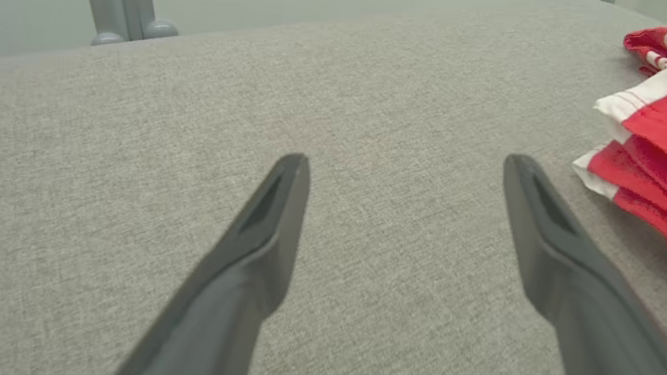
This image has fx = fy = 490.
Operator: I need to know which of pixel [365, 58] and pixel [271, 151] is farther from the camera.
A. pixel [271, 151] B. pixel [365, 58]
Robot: B
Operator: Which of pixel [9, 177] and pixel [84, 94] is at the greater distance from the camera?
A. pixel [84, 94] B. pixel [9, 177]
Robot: A
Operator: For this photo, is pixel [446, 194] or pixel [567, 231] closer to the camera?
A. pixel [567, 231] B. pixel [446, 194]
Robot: A
